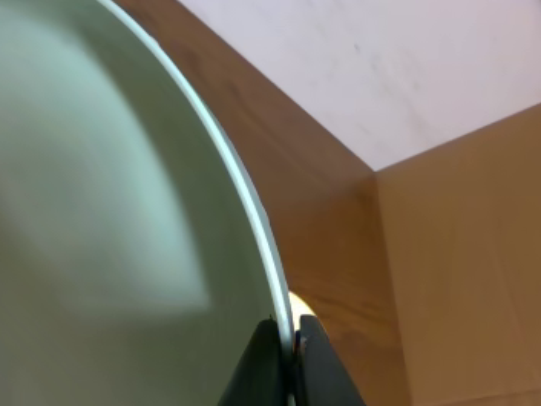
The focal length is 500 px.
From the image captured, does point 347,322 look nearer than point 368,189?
Yes

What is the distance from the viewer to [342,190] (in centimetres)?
81.2

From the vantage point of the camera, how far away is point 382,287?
2.617ft

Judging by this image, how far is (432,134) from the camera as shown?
865 millimetres

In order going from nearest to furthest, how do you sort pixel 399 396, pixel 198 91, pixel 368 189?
pixel 198 91 < pixel 399 396 < pixel 368 189

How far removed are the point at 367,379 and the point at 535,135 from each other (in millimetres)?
461

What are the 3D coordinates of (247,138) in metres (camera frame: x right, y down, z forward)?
(-0.029, -0.083, 0.636)

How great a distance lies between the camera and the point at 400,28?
675 mm

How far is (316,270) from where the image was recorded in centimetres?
65.3

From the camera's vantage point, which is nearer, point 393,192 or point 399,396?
point 399,396

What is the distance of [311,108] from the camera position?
0.803 m

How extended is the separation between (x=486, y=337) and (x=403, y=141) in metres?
0.354

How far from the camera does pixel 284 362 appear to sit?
7.9 centimetres

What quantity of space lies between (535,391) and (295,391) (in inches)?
27.25

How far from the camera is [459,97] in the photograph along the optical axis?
0.790 m

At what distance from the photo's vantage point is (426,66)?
73.5 centimetres

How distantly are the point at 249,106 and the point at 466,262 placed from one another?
409mm

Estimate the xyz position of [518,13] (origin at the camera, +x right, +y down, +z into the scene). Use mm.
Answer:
(341, -261, 661)

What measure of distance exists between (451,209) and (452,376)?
260mm

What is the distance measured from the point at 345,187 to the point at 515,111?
0.316m

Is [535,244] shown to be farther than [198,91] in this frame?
Yes

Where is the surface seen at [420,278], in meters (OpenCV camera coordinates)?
(0.241, 0.120, 0.802)

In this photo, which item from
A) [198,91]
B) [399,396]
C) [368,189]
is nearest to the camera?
[198,91]
